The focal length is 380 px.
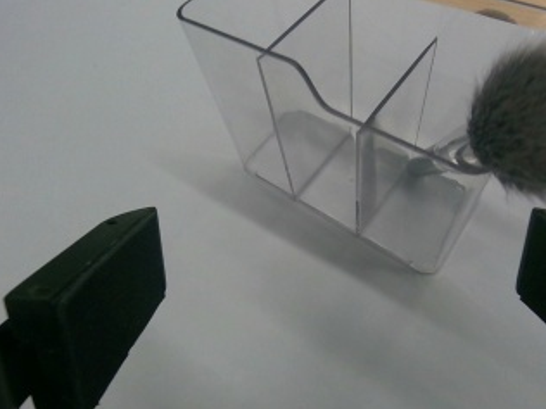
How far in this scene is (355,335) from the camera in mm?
170

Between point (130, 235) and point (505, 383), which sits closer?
point (130, 235)

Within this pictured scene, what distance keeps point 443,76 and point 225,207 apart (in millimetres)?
132

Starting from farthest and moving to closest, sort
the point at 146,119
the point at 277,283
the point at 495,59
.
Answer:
1. the point at 146,119
2. the point at 277,283
3. the point at 495,59

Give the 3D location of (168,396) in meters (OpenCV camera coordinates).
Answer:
(-0.047, 0.087, 0.173)

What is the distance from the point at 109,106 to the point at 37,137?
55mm

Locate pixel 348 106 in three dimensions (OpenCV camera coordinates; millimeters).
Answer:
(43, -56, 212)

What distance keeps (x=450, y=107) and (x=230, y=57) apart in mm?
103

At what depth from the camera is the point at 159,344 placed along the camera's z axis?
7.33 inches

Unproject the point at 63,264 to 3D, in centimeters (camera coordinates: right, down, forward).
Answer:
(-3.7, 1.1, 6.9)

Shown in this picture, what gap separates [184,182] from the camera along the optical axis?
236mm

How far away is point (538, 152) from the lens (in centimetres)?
6.1

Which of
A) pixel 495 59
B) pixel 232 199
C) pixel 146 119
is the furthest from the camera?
pixel 146 119

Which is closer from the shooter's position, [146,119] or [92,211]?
[92,211]

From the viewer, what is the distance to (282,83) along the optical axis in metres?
0.131

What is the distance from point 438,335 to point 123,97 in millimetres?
264

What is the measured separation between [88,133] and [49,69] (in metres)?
0.097

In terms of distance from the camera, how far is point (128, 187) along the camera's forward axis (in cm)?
24.2

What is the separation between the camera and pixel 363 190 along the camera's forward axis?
0.152m

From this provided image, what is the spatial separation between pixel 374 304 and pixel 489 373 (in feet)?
0.182

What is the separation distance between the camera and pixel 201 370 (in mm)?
176

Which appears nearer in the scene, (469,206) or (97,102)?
(469,206)

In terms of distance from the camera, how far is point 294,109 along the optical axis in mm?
139
